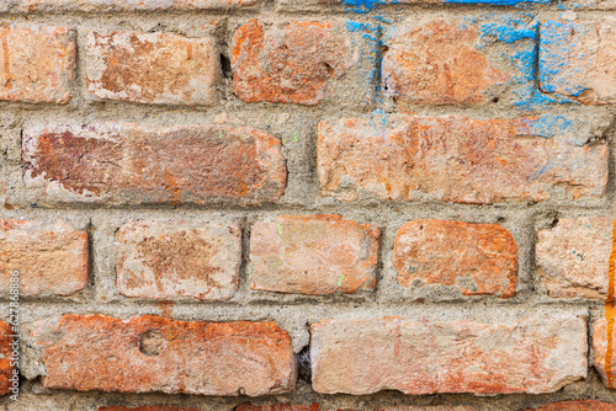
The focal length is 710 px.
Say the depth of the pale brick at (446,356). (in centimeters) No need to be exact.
It's 62 cm away.
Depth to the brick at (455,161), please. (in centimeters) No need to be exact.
60 cm from the camera.
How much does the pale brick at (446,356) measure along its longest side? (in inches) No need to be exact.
close to 9 in
